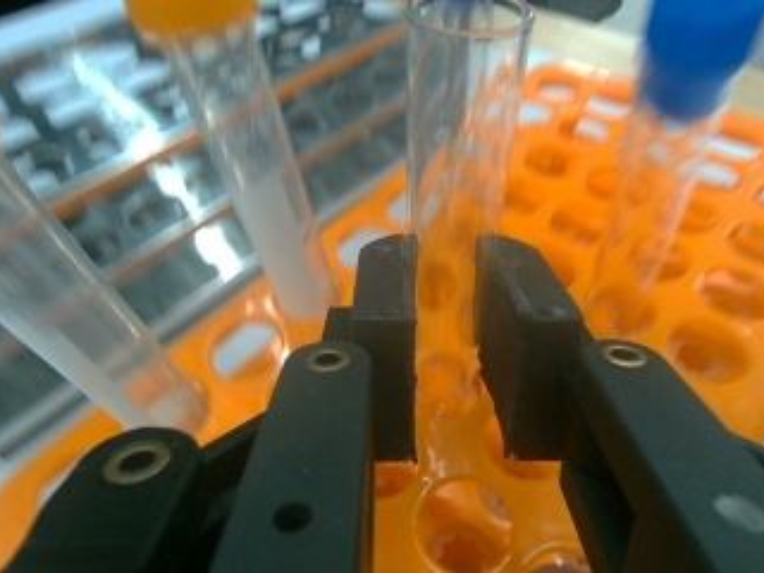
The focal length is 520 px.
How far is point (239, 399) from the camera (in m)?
0.121
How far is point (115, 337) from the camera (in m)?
0.093
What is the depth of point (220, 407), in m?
0.120
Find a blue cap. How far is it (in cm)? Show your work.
Pixel: (700, 29)
Opposite edges: (646, 50), (743, 62)
Size in pixels = √((743 − 646)² + (62 − 50)²) = 98 px
Actual size ≈ 1.3 cm
Depth = focal length × actual size / size in pixels = 520 × 1.3 / 98 = 6.9 cm
